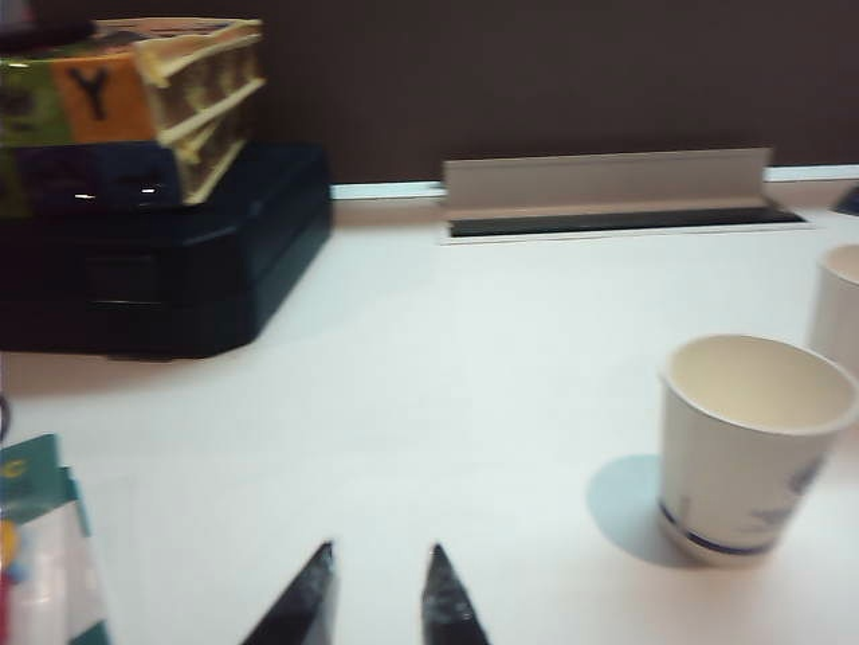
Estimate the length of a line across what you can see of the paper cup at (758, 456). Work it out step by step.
Real size ≈ 9.8 cm
Edge pixels: (754, 562), (763, 339)
Apparent size = √((763 − 754)² + (562 − 339)²) = 223 px
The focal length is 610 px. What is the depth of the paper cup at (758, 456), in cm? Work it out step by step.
Depth = focal length × real size ÷ apparent size = 610 × 9.8 ÷ 223 = 26.8 cm
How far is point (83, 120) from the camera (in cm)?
38.4
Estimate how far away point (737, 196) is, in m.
0.712
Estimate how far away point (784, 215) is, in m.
0.655
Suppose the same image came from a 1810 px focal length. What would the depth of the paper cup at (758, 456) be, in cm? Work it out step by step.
Depth = focal length × real size ÷ apparent size = 1810 × 9.8 ÷ 223 = 79.5 cm
